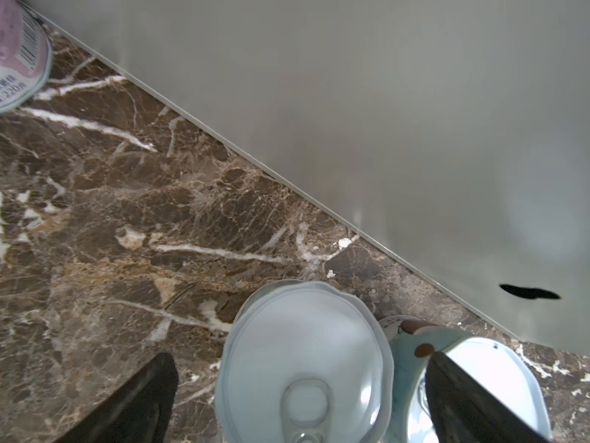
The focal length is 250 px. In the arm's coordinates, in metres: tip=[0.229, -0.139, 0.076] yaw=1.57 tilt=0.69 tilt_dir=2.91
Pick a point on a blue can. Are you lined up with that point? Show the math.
Blue can: at (304, 342)
Going straight down, the gripper lands at: (292, 361)
Error right in the image ~ 0.006 m
Error up in the image ~ 0.007 m
Image right, in the arm's axes = (cos(yaw), sin(yaw)) = (cos(1.57), sin(1.57)) = (0.001, 1.000)
Image up, in the arm's axes = (-sin(yaw), cos(yaw)) = (-1.000, 0.001)
Move = error right * image right + error up * image up = 0.006 * (0.001, 1.000) + 0.007 * (-1.000, 0.001) = (-0.007, 0.006) m
Goal = tip + move = (0.229, -0.139) + (-0.007, 0.006) = (0.222, -0.133) m
Length of the move = sqrt((-0.007)**2 + 0.006**2) = 0.009 m
Lined up (within 0.02 m)? 0.009 < 0.02, so yes
